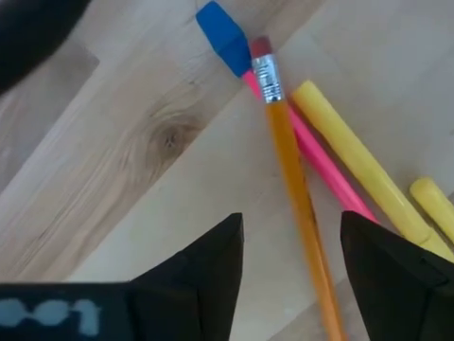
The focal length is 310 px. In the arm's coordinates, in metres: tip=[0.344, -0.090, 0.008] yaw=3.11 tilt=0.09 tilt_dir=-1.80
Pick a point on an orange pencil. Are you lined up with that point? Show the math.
Orange pencil: at (288, 162)
Where the gripper would land: (293, 214)
Offset right in the image ≈ -0.002 m
Offset up in the image ≈ 0.021 m
Image right, in the arm's axes = (cos(yaw), sin(yaw)) = (cos(3.11), sin(3.11)) = (-1.000, 0.032)
Image up, in the arm's axes = (-sin(yaw), cos(yaw)) = (-0.032, -1.000)
Move = offset right × image right + offset up × image up = -0.002 × (-1.000, 0.032) + 0.021 × (-0.032, -1.000) = (0.001, -0.021) m
Goal = tip + move = (0.344, -0.090) + (0.001, -0.021) = (0.345, -0.111) m
Distance to move = √(0.001² + (-0.021)²) = 0.021 m
Lined up (within 0.02 m)? 0.021 ≥ 0.02, so no
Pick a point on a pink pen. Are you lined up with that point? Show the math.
Pink pen: at (318, 166)
Where the gripper would land: (293, 214)
Offset right in the image ≈ 0.009 m
Offset up in the image ≈ 0.019 m
Image right, in the arm's axes = (cos(yaw), sin(yaw)) = (cos(3.11), sin(3.11)) = (-1.000, 0.032)
Image up, in the arm's axes = (-sin(yaw), cos(yaw)) = (-0.032, -1.000)
Move = offset right × image right + offset up × image up = 0.009 × (-1.000, 0.032) + 0.019 × (-0.032, -1.000) = (-0.010, -0.019) m
Goal = tip + move = (0.344, -0.090) + (-0.010, -0.019) = (0.334, -0.109) m
Distance to move = √((-0.010)² + (-0.019)²) = 0.021 m
Lined up (within 0.02 m)? 0.021 ≥ 0.02, so no
